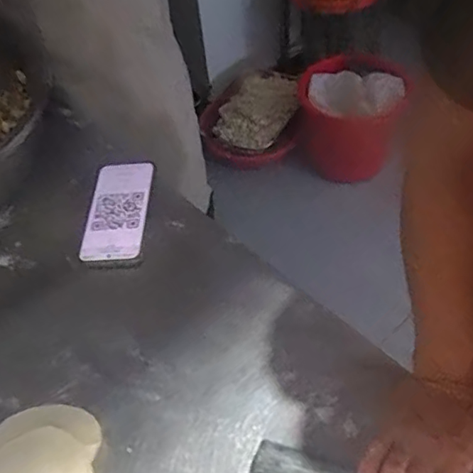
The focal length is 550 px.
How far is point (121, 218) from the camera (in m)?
0.67
